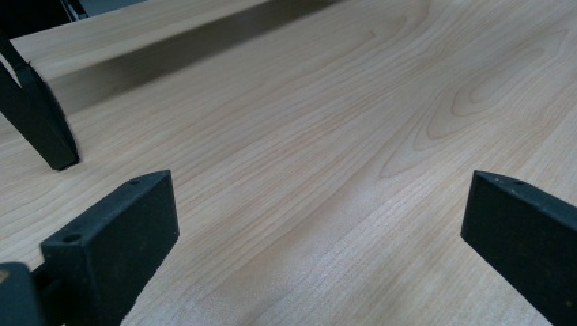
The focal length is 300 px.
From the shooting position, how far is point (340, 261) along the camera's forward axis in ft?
0.30

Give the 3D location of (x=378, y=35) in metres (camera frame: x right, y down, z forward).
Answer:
(0.060, -0.085, 0.196)

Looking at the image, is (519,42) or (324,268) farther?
(519,42)

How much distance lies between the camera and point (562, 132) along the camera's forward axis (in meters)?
0.12

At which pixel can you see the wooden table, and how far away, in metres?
[327,136], 0.130 metres

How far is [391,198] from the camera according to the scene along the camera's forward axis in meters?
0.10

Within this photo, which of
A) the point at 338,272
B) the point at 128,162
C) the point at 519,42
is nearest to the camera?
the point at 338,272

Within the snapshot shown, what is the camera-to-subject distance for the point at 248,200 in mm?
109

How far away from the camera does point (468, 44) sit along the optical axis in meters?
0.18

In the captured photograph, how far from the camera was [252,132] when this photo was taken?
135mm

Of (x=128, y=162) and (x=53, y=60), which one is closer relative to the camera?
(x=128, y=162)

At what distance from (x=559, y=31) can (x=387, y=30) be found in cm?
10.5

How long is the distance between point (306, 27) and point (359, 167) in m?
0.14

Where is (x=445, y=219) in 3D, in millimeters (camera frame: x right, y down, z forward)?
(52, 19, 98)

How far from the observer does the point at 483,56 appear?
0.560 feet

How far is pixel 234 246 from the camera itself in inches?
3.76

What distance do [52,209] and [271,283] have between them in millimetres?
86

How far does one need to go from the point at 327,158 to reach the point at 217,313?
0.07 metres
